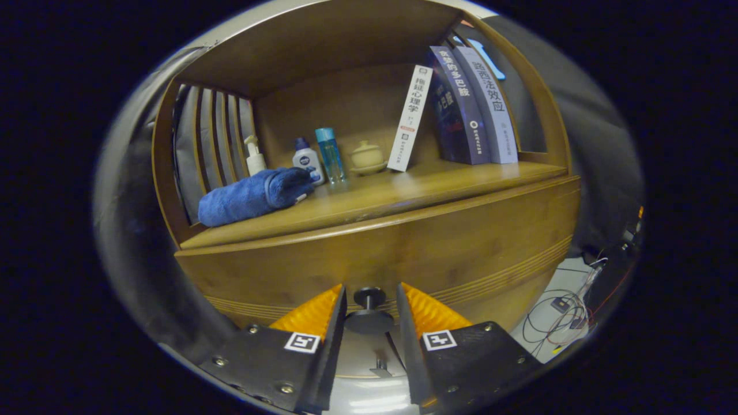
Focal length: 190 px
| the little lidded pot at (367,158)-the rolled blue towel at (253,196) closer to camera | The rolled blue towel |
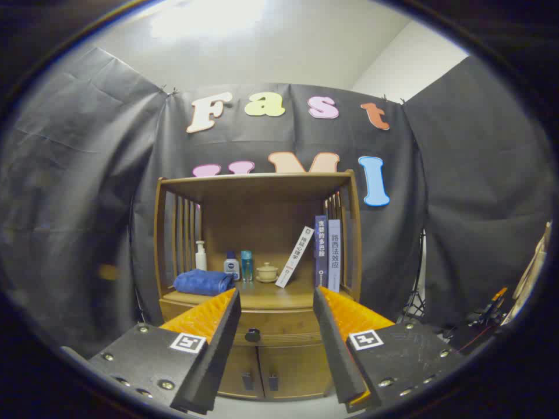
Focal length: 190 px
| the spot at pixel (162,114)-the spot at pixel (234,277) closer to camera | The spot at pixel (234,277) |
